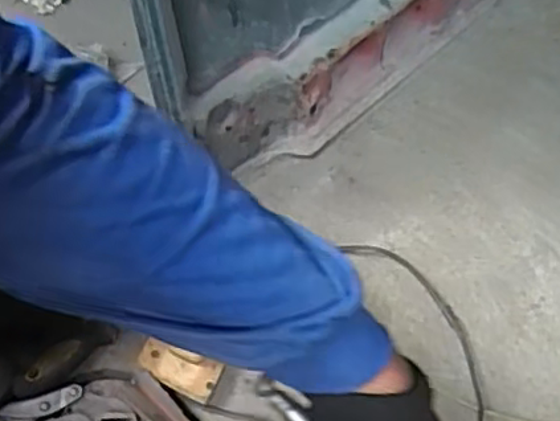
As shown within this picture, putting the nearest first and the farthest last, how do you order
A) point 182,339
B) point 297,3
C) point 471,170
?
point 182,339, point 297,3, point 471,170

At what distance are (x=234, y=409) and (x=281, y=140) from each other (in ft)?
1.074

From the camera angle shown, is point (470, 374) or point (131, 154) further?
point (470, 374)

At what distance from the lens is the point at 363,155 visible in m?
0.966

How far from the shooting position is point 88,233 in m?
0.359

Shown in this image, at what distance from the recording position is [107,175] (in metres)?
0.349

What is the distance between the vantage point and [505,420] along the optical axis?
2.506 ft

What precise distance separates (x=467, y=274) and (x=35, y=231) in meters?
0.619

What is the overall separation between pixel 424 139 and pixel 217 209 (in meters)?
0.672

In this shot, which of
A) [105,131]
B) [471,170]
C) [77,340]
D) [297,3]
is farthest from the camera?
[471,170]

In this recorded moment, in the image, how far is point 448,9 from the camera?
3.627 feet

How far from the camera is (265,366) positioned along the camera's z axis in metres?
0.404

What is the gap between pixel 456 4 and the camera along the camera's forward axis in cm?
110.4

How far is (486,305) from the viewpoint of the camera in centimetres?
85.4

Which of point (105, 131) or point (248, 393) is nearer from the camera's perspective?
point (105, 131)

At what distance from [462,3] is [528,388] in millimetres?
598

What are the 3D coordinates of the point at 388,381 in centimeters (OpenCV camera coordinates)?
(5.6, 9.0, 40.7)

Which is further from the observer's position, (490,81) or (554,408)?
(490,81)

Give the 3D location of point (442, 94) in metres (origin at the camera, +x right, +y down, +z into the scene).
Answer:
(0.219, -0.157, 1.059)

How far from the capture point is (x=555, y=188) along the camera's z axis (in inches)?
38.26

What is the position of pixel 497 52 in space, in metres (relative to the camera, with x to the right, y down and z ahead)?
(0.313, -0.229, 1.137)

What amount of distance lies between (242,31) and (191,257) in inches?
19.76

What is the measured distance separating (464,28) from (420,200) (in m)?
0.349
